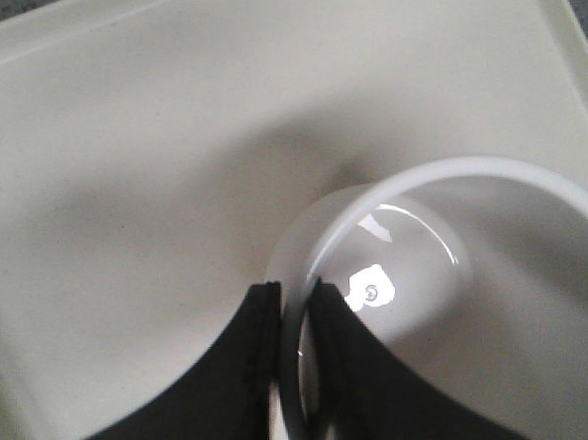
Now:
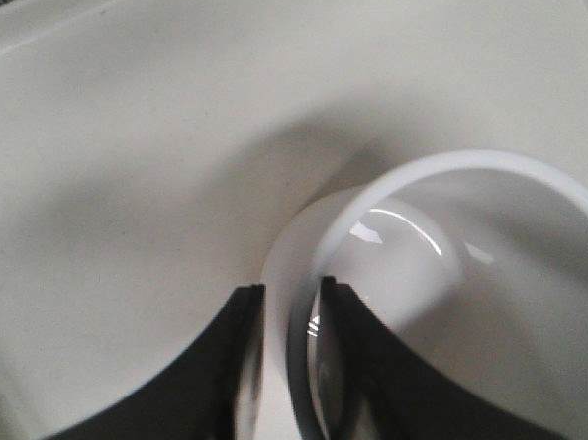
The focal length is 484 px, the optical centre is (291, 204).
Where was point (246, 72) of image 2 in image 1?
[246, 79]
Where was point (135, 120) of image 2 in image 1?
[139, 119]
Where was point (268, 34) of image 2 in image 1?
[268, 44]
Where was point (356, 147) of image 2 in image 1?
[346, 154]
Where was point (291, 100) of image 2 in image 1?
[287, 107]
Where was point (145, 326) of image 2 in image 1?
[140, 314]
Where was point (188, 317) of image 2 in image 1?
[181, 308]
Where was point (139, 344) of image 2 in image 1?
[133, 331]
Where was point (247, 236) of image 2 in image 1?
[241, 233]
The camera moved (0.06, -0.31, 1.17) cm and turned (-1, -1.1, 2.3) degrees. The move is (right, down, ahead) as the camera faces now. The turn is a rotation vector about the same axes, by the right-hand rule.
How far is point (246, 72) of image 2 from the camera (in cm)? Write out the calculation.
In image 1: (246, 79)
Lens distortion: small
Corrected for the turn = (246, 79) rotated by (1, 1.1, -2.3) degrees = (250, 72)
Shift in x = 250 − 246 = 4 px, too small to triangulate
Estimated depth ≈ 18.9 cm
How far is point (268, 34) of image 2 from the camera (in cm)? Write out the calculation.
In image 1: (268, 44)
Lens distortion: small
Corrected for the turn = (268, 44) rotated by (1, 1.1, -2.3) degrees = (271, 36)
Shift in x = 271 − 268 = 3 px, too small to triangulate
Estimated depth ≈ 19.1 cm
